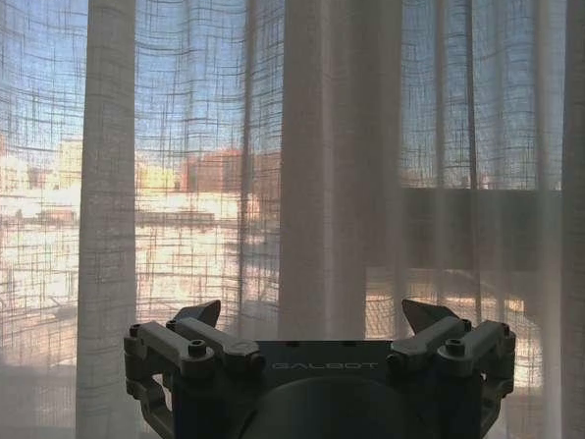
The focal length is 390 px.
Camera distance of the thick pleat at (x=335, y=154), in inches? approximately 85.9 inches
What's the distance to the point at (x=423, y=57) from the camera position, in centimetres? approximately 229.5 centimetres
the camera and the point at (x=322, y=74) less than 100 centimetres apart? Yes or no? no
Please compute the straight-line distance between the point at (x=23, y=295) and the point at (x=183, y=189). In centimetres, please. approximately 106.9 centimetres
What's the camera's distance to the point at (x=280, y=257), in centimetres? approximately 215.6 centimetres
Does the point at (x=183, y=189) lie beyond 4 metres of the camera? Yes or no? no
